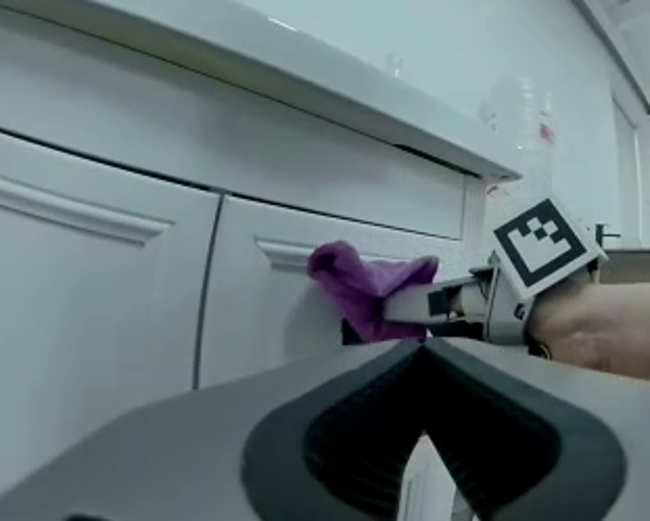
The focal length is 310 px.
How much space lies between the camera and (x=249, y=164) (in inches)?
11.10

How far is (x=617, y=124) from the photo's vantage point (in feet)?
6.949

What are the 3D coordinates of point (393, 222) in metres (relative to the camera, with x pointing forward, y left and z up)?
(0.351, -0.077, 0.042)

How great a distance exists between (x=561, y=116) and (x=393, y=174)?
1.728 m

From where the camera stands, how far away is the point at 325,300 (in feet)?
1.058

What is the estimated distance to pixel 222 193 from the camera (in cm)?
27.8

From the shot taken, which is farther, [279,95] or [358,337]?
[358,337]

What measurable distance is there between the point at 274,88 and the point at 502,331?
278mm

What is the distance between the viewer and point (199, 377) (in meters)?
0.280

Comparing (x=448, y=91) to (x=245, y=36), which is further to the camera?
(x=448, y=91)

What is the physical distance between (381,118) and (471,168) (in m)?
0.171

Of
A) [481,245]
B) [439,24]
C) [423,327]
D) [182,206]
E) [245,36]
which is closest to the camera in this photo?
[245,36]

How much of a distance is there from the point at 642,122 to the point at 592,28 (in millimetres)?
1814

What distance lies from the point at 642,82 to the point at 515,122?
3192mm

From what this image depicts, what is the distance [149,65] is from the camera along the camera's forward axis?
236 millimetres

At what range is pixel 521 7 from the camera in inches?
45.71

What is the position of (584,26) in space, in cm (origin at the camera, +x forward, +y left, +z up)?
(154.5, -207.4, 191.6)

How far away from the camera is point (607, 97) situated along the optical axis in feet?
5.539

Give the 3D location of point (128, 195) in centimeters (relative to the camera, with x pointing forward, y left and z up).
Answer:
(24.5, 15.8, 4.4)

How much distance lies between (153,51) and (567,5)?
9.440 ft

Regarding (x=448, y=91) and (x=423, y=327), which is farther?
(x=448, y=91)

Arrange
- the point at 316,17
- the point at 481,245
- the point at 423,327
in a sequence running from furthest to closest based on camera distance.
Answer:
the point at 316,17 > the point at 481,245 > the point at 423,327

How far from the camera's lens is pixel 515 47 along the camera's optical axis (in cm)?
113.2
